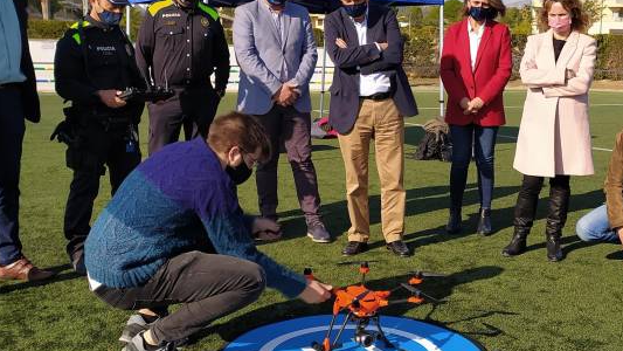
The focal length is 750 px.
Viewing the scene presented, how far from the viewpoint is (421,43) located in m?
43.1

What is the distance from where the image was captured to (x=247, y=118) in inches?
130

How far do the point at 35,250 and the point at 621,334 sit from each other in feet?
13.6

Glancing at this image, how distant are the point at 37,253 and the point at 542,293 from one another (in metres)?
3.62

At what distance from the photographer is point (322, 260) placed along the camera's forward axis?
5.50 metres

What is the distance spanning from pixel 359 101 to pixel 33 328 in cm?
273

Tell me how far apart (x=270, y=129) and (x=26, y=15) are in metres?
2.03

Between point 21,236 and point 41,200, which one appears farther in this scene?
point 41,200

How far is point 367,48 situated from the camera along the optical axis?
5.49m

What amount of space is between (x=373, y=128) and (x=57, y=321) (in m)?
2.60

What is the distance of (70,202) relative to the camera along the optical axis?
5.32m

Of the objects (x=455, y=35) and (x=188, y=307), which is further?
(x=455, y=35)

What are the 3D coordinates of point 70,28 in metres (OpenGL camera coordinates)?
(-1.66, 1.02, -5.32)

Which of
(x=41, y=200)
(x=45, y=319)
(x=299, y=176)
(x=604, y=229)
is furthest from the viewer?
(x=41, y=200)

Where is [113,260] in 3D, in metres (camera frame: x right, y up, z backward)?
(-0.87, -0.37, -3.43)

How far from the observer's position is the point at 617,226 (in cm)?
505

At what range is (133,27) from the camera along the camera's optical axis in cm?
5254

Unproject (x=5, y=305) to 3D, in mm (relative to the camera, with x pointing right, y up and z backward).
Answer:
(-1766, -752, -4539)

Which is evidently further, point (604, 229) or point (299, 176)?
point (299, 176)

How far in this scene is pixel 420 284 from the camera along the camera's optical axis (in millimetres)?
4831

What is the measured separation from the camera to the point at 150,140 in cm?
617

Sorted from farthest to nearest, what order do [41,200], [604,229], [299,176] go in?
[41,200], [299,176], [604,229]

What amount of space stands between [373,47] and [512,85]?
30.9m
